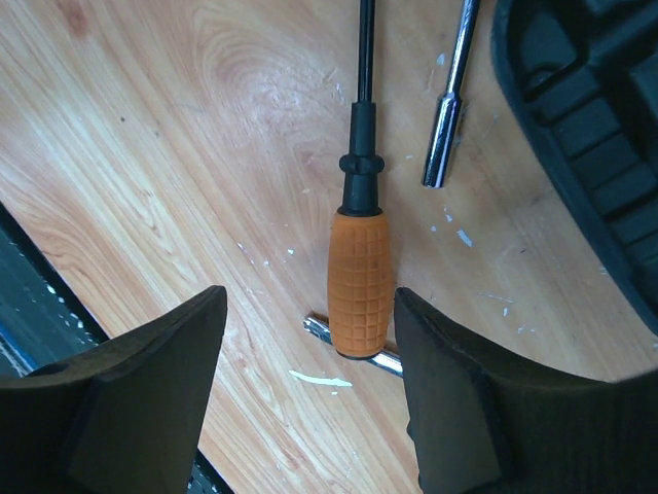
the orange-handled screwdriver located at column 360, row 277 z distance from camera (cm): 15.9
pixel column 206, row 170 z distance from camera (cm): 18.8
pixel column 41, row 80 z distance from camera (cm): 19.4
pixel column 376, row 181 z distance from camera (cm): 15.7
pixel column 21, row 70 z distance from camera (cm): 19.5
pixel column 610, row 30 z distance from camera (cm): 11.5
